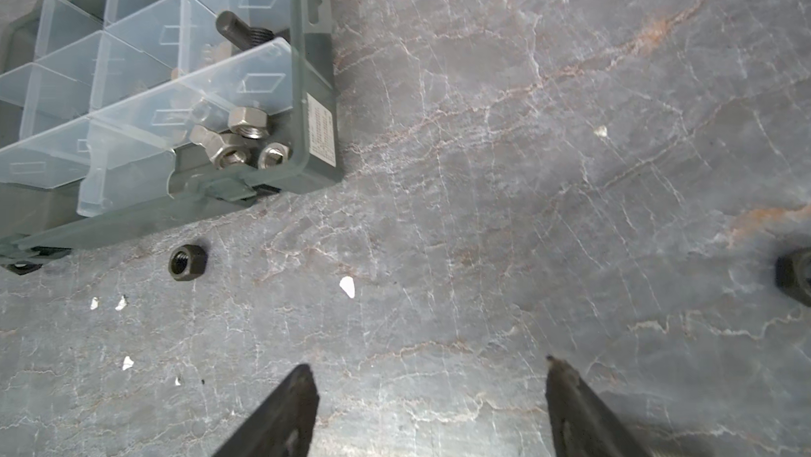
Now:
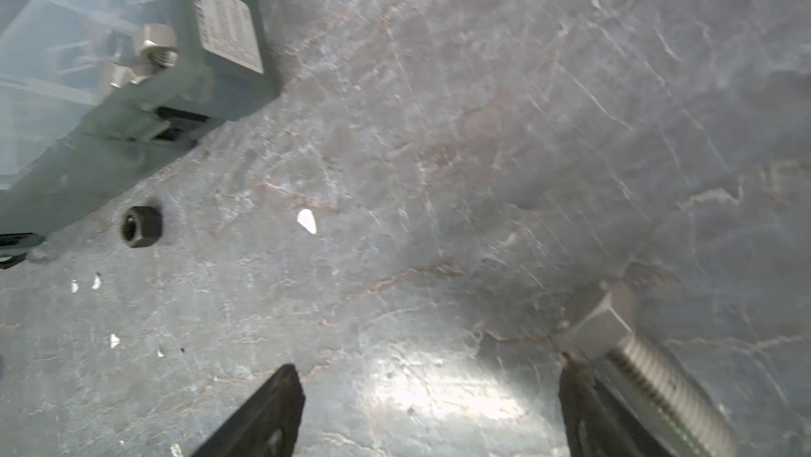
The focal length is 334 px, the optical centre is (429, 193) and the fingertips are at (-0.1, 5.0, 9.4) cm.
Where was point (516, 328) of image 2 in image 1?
[509, 401]
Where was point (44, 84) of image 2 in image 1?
[134, 129]
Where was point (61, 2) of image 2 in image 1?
[189, 85]
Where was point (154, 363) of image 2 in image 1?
[169, 391]
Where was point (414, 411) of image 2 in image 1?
out of view
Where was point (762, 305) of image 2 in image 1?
[677, 406]
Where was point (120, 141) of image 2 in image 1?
[211, 198]
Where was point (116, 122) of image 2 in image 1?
[219, 187]
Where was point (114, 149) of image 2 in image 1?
[198, 200]
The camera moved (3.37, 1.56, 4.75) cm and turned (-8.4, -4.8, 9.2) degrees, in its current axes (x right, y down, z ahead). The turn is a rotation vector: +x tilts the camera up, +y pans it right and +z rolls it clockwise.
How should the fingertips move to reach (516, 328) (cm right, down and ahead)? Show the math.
In image 1: (509, 401)
Lens distortion: small
Without the rotation = (509, 401) rotated by (8.4, 4.8, -9.2) degrees = (559, 327)
Shift in x = 559 − 516 = 43 px
Pixels from centre = 559 − 429 = 130 px
Depth = (focal length × move right − pixels from centre × move ahead) / shift = (334 × 3.37 − 130 × 4.75) / 43 = (1125.58 − 617.5) / 43 = 508.08 / 43 = 11.8 cm
Right of the camera ≈ 3.1 cm
Down from the camera ≈ 4.5 cm
From the fingertips = (right, down, depth) − fingertips = (3.1, 4.5, 11.8) − (-0.1, 5.0, 9.4) = (3.2, -0.5, 2.4) cm
Between the fingers? no
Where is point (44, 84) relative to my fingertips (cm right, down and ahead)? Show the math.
In image 1: (134, 129)
Lens distortion: small
Without the rotation = (134, 129) rotated by (8.4, 4.8, -9.2) degrees = (163, 128)
Shift in x = 163 − 44 = 119 px
Pixels from centre = 163 − 429 = -266 px
Depth = (focal length × move right − pixels from centre × move ahead) / shift = (334 × 3.37 − (-266) × 4.75) / 119 = (1125.58 − (-1263.5)) / 119 = 2389.08 / 119 = 20.1 cm
Right of the camera ≈ -23.3 cm
Down from the camera ≈ -6.2 cm
From the fingertips = (right, down, depth) − fingertips = (-23.3, -6.2, 20.1) − (-0.1, 5.0, 9.4) = (-23.2, -11.2, 10.7) cm
Between the fingers? no
